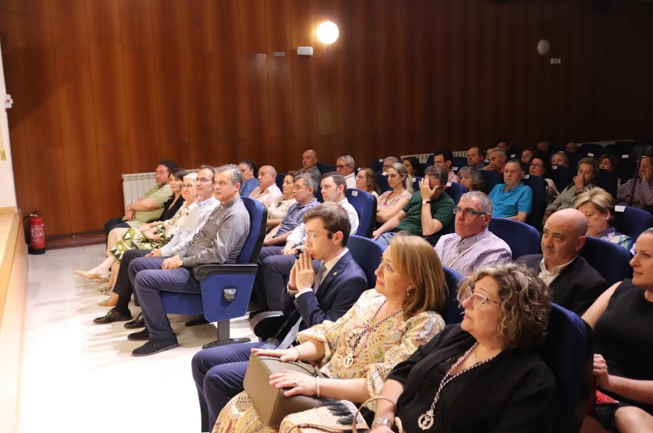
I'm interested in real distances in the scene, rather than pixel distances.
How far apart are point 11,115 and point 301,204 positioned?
376cm

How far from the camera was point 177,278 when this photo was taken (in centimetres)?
366

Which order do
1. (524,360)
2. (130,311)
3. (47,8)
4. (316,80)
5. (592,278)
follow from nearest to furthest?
(524,360) < (592,278) < (130,311) < (47,8) < (316,80)

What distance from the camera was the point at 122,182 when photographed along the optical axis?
6973mm

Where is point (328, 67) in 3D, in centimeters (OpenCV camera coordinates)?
(2, -205, 813)

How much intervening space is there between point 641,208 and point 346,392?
4734mm

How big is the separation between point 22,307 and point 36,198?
2779 mm

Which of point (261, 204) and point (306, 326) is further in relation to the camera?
point (261, 204)

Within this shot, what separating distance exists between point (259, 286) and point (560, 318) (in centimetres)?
295

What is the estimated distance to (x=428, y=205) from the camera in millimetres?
4234

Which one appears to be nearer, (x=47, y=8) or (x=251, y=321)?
(x=251, y=321)

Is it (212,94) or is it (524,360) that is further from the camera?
(212,94)

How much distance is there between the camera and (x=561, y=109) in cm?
1052

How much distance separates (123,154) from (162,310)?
12.4ft

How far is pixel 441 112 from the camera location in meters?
9.16

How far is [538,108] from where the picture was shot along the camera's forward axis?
402 inches

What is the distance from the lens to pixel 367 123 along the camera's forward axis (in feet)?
28.1

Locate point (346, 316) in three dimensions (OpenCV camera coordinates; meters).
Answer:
(0.08, 0.38, 2.24)

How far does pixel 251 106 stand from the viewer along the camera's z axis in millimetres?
7680

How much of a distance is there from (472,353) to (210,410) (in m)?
1.18

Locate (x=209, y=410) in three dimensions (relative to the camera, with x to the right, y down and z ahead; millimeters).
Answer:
(-471, 786, 2385)

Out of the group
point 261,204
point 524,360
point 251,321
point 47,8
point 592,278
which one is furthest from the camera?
point 47,8

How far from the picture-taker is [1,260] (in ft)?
12.0
